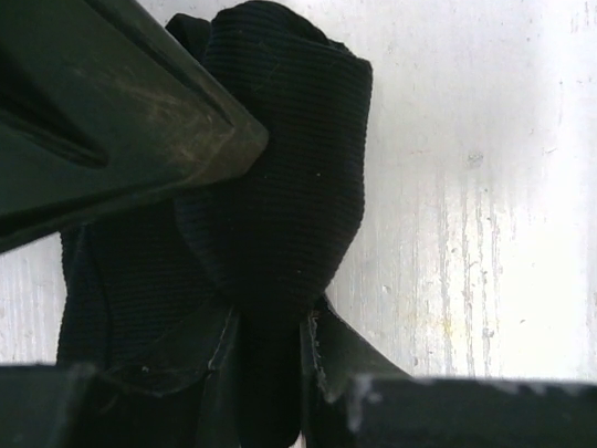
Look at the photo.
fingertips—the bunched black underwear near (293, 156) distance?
~5.6 cm.

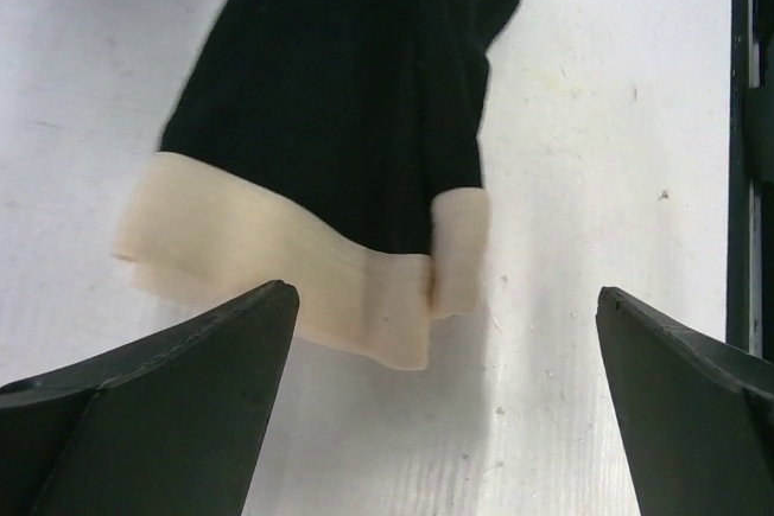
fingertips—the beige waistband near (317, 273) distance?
~4.8 cm.

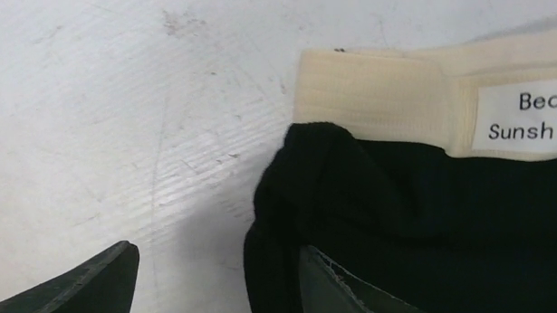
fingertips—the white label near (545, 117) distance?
~14.3 cm.

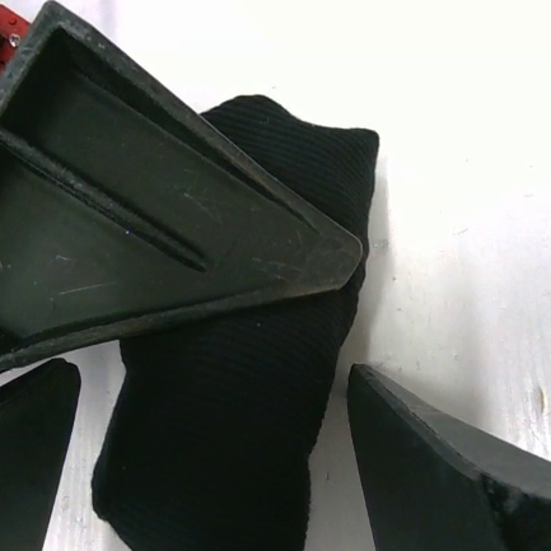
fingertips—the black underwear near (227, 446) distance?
~3.5 cm.

